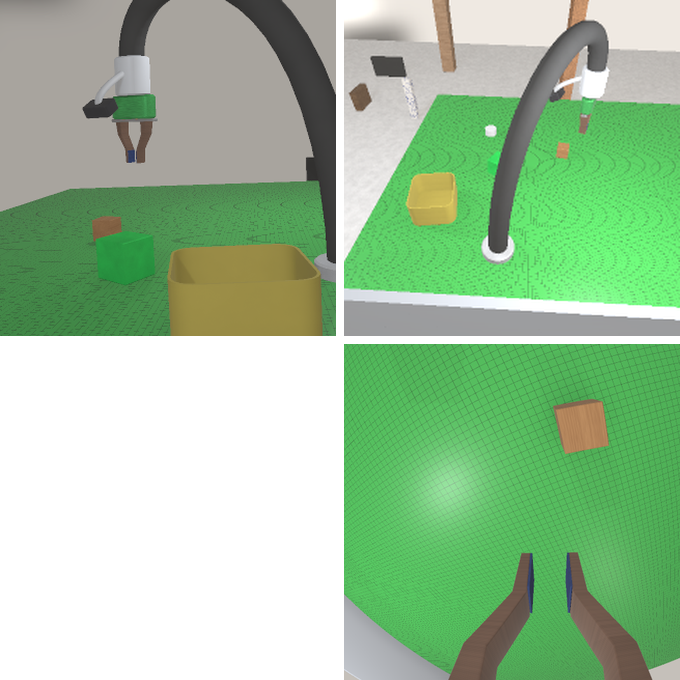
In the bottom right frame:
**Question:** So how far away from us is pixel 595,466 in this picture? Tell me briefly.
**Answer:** Pixel 595,466 appears at a camera distance of 25.7 cm.

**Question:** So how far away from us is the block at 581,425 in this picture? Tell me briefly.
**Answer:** The block at 581,425 appears at a camera distance of 19.4 cm.

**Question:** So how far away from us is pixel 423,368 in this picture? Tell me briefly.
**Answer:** Pixel 423,368 appears at a camera distance of 21.5 cm.

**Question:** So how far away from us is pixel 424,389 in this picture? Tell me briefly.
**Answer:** Pixel 424,389 appears at a camera distance of 22.8 cm.

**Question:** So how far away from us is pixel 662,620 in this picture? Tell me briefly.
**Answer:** Pixel 662,620 appears at a camera distance of 41.9 cm.

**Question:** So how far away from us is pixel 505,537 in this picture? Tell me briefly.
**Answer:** Pixel 505,537 appears at a camera distance of 32.2 cm.

